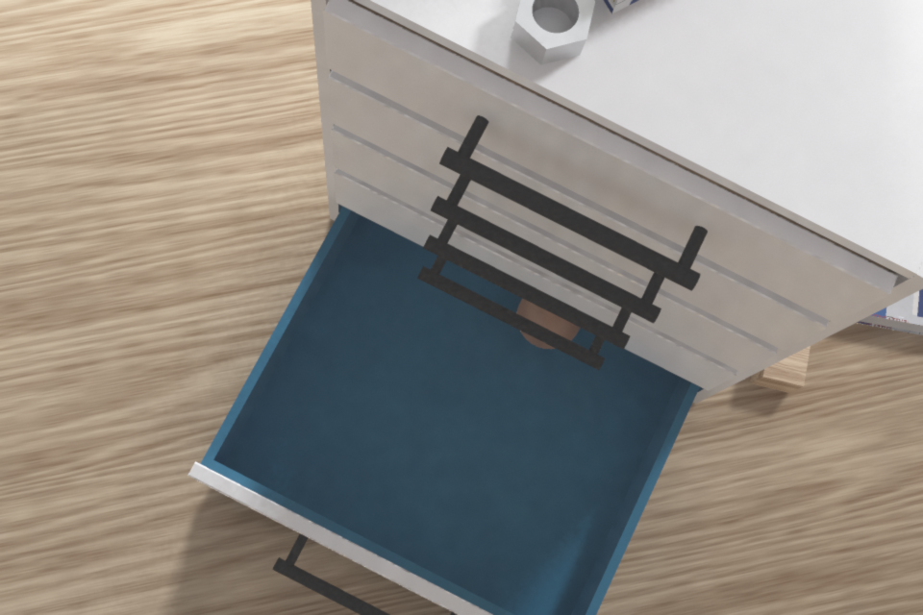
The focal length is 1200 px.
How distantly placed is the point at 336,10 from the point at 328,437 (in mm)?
475

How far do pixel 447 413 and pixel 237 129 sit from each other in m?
0.327

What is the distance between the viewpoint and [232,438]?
1002 millimetres

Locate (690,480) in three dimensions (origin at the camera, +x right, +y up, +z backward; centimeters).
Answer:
(20.4, -15.5, -106.7)

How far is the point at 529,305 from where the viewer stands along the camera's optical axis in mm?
1028

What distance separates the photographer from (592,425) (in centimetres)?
105.8

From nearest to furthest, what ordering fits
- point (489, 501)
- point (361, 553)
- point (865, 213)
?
1. point (865, 213)
2. point (361, 553)
3. point (489, 501)

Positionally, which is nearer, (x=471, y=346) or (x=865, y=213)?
(x=865, y=213)

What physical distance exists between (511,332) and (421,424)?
0.115 metres

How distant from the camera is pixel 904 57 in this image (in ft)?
2.167

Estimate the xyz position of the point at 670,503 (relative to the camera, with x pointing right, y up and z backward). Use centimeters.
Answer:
(18.5, -17.3, -106.1)

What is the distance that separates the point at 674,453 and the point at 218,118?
1.690 feet

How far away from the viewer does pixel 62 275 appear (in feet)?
3.481

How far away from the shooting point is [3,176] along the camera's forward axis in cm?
107.6

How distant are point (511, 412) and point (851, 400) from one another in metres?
0.315

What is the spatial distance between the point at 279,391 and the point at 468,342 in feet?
0.563

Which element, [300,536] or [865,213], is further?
[300,536]

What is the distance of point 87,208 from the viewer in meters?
1.076

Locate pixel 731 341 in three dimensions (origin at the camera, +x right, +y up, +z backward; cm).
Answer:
(18.9, -2.4, -83.9)

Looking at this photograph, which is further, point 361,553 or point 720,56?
point 361,553

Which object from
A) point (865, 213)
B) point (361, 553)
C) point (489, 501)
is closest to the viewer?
point (865, 213)

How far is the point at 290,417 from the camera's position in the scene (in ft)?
3.404

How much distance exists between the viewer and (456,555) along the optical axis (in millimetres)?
1024
